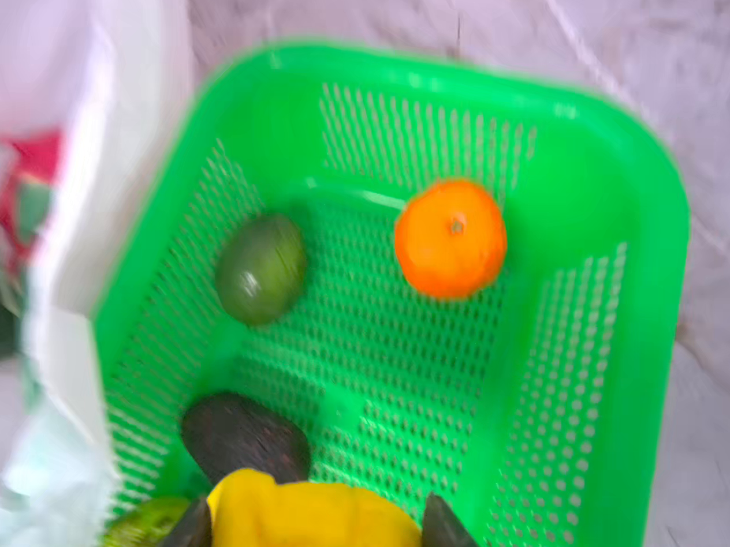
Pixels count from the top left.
**Question:** If the image were mirrored left to right before planning, on which side, right or left, would the dark avocado appear? Answer in JSON.
**Answer:** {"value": "right"}

**Question:** If detections are sorted by top-left-origin y in ascending order, which comes first, the dark avocado or the round green fruit seen at 261,269? Answer in JSON.
**Answer:** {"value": "the round green fruit"}

